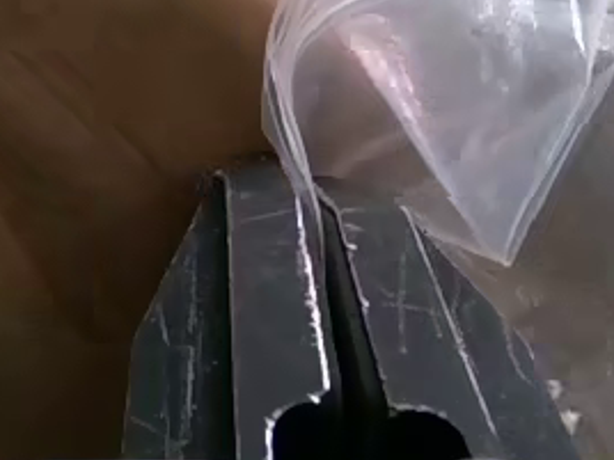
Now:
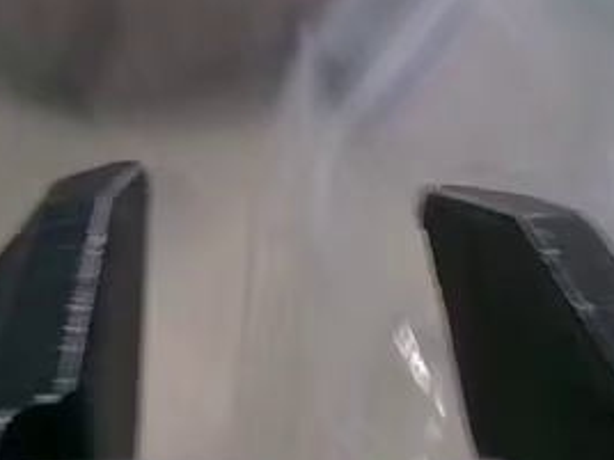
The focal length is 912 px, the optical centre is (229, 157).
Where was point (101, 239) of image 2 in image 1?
on the gripper
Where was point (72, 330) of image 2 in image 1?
on the gripper
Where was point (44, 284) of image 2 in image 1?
on the gripper
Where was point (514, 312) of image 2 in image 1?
on the gripper
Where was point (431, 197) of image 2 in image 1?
on the gripper
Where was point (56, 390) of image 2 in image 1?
on the gripper
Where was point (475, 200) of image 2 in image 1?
on the gripper
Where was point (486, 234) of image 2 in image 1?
on the gripper
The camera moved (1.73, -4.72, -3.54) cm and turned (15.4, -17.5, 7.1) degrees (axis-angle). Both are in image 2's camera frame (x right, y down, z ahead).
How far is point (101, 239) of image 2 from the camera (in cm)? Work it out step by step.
Match in image 1: it moves with the camera, so can't triangulate
Estimated depth: about 7.9 cm
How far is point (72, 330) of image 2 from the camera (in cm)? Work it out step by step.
Match in image 1: it moves with the camera, so can't triangulate
Estimated depth: about 6.8 cm
